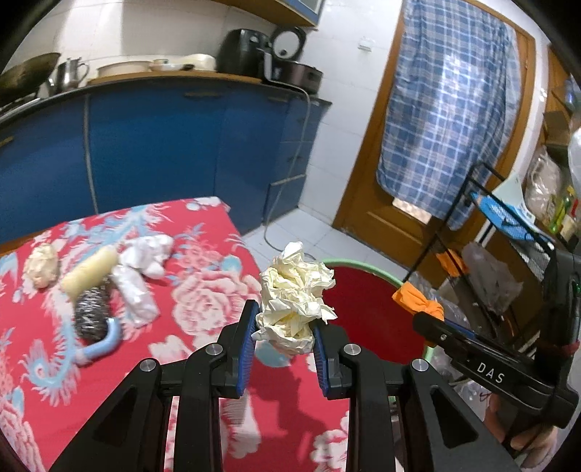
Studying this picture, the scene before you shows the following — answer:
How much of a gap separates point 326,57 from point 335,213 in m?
1.059

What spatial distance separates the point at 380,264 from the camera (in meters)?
1.323

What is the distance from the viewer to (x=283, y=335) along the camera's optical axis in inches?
3.69

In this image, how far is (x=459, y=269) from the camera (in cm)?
42.3

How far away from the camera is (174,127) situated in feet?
1.761

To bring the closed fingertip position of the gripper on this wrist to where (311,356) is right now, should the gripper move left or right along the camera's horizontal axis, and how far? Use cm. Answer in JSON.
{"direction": "right", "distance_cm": 2.6}

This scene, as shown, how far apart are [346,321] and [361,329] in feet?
0.128

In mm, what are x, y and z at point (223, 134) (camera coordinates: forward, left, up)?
(714, 225, 414)

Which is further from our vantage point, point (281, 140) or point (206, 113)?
point (281, 140)

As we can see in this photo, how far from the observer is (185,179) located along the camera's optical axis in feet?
2.259

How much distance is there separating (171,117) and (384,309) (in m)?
0.725

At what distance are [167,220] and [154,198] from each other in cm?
38.6

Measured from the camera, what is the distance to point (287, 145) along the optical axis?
1.084m

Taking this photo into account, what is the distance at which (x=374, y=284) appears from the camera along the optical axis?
1.240ft

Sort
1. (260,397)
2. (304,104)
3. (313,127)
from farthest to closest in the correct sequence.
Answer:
1. (313,127)
2. (304,104)
3. (260,397)

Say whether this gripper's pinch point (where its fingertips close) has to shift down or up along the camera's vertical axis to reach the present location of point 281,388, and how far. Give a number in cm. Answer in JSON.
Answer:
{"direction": "down", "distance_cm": 9.4}

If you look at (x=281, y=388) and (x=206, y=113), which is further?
(x=206, y=113)

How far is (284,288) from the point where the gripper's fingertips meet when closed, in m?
0.028

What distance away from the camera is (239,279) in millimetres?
270

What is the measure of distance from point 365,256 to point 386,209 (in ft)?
1.051

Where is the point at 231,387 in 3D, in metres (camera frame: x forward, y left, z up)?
(0.062, 0.018, -0.046)

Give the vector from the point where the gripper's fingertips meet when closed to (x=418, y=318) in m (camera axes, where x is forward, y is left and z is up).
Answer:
(0.032, -0.114, -0.026)

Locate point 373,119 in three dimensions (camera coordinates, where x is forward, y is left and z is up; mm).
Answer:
(1044, -490, 726)

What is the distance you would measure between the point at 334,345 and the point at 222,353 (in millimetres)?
43

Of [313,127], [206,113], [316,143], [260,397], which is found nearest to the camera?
[260,397]

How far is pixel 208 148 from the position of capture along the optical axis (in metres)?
0.698

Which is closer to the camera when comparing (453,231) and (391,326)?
(391,326)
